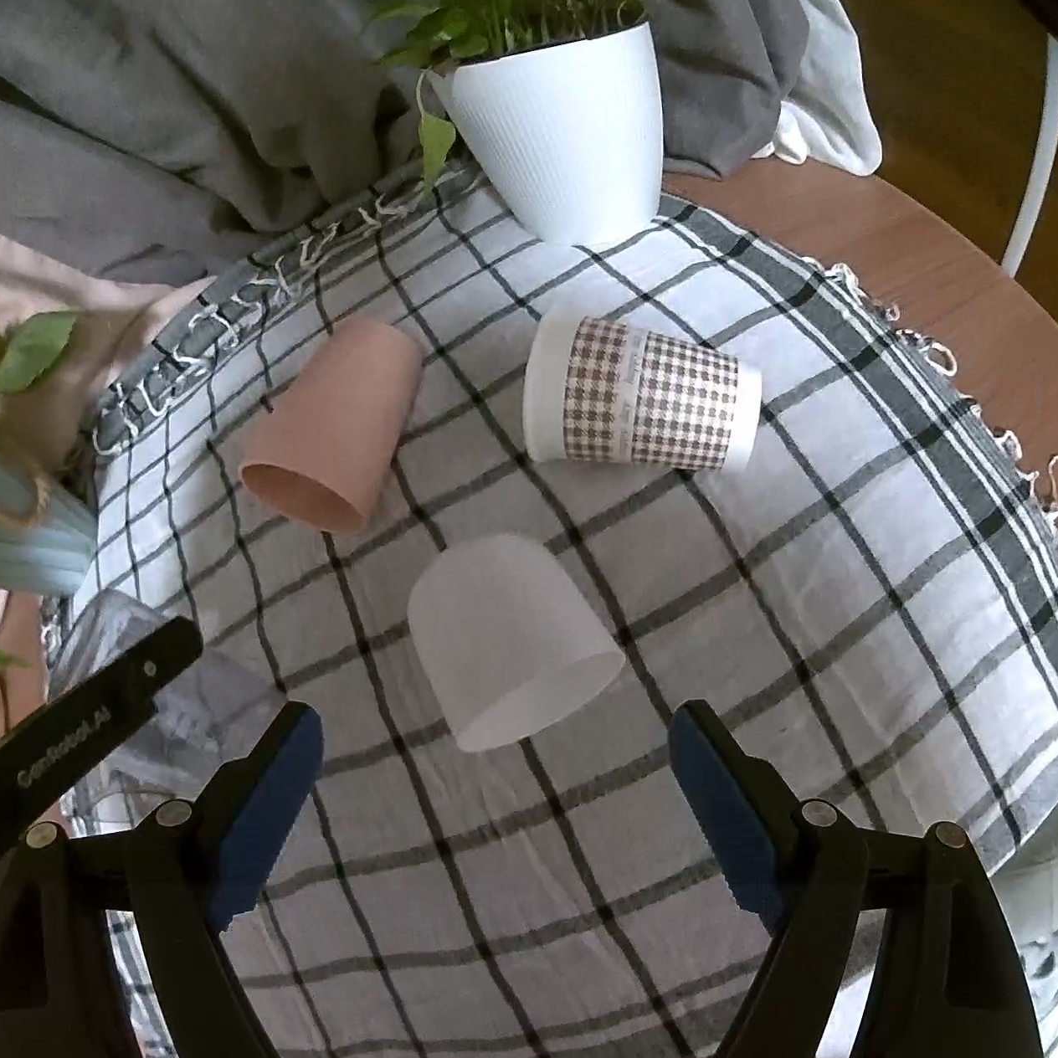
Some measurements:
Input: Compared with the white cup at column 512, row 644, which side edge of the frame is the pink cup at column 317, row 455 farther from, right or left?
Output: right
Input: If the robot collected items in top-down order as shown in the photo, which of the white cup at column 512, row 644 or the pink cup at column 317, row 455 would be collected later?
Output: the white cup
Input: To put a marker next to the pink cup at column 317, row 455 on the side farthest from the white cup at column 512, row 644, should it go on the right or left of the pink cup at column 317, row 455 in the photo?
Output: left
